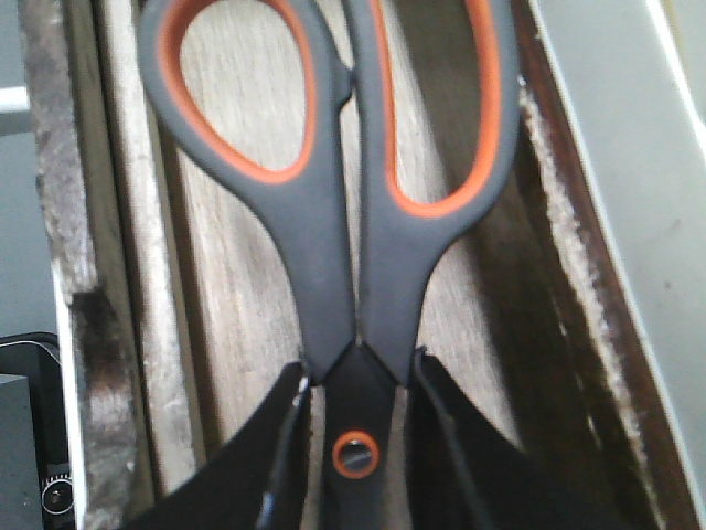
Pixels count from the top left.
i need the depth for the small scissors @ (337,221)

9.7 centimetres

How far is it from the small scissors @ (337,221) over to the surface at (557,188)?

4.8 centimetres

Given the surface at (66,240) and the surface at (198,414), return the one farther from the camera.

the surface at (198,414)

